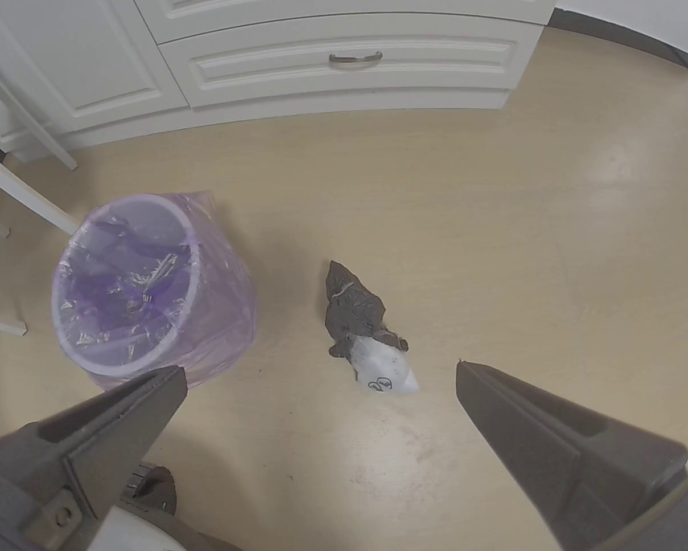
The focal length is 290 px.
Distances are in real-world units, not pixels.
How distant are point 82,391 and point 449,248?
2.632ft

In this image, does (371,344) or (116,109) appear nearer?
(371,344)

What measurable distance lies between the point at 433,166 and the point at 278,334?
0.47 meters

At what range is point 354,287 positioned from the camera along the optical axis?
1.443 ft

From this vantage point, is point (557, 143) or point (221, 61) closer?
point (221, 61)

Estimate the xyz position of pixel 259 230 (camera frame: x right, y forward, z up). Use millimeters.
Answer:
(-169, 570, 88)

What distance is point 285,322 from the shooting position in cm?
52.0

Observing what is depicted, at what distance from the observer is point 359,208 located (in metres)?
0.58

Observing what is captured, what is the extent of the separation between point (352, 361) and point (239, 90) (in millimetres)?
600

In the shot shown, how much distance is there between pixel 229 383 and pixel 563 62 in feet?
4.47

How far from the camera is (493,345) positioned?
1.655 ft

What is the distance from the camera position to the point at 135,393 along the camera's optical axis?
0.07 metres

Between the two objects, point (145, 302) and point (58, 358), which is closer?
point (145, 302)

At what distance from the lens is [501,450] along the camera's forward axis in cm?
7.6

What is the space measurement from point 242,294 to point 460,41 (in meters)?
0.62

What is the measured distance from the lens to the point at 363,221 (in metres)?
0.57

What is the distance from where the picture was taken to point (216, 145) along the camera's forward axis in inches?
25.09

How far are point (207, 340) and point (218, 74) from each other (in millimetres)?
545

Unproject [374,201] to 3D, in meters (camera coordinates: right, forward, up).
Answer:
(0.064, 0.586, 0.147)

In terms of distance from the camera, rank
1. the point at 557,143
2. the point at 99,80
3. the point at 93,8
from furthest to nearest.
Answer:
1. the point at 557,143
2. the point at 99,80
3. the point at 93,8

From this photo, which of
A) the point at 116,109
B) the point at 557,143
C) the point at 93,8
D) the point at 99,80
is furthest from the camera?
the point at 557,143

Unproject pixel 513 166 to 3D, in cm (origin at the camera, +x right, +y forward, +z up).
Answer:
(40.0, 61.2, 23.8)

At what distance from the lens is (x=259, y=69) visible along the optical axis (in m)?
0.51
